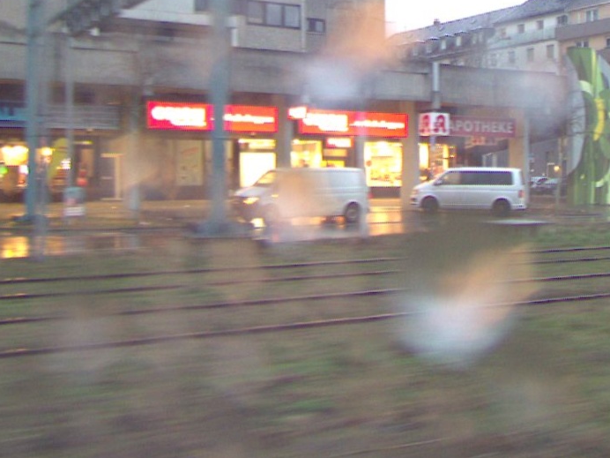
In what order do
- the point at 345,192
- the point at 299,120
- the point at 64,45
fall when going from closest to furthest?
the point at 64,45
the point at 345,192
the point at 299,120

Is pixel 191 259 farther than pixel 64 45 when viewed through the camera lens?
No

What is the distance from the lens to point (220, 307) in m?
8.53

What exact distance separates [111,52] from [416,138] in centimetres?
1634

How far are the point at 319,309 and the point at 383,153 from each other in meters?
48.5

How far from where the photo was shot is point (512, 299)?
896 centimetres

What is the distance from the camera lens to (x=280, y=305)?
8604 mm

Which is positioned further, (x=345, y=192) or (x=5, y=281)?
(x=345, y=192)

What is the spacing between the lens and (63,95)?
113ft

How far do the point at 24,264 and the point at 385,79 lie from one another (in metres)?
29.4

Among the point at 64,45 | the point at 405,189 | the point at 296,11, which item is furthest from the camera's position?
the point at 296,11

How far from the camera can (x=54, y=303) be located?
873cm

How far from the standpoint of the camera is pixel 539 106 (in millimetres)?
45004

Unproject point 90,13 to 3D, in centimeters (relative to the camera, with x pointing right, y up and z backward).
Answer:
(-568, 546, -2259)

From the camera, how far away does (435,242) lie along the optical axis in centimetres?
1572

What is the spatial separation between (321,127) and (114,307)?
3207cm

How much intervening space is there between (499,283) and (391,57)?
31.0m

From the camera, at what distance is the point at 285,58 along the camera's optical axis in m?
37.2

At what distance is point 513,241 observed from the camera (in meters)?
16.4

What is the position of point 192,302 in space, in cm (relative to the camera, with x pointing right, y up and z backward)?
(-113, -69, -876)

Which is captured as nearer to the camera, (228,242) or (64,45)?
(228,242)

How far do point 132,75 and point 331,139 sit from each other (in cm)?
1901

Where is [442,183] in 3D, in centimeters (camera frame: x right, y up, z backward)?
(585, 187, -3670)
